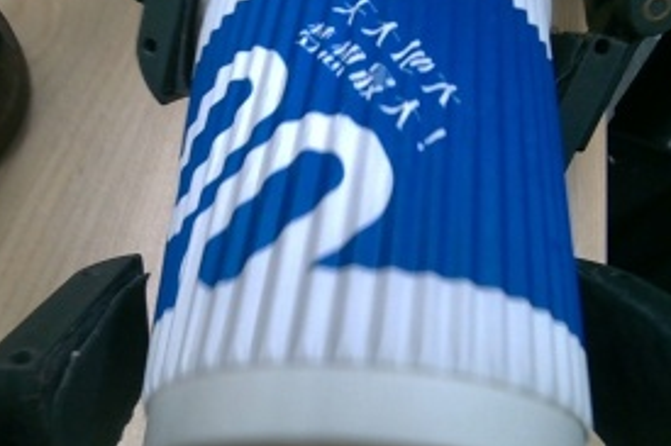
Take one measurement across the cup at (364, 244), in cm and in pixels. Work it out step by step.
Physical size ≈ 4.8 cm
Endpoints: (167, 244), (572, 244)
Size in the image = 572 - 167 = 405 px
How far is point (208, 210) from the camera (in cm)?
6.8
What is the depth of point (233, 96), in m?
0.073
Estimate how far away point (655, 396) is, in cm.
6.8
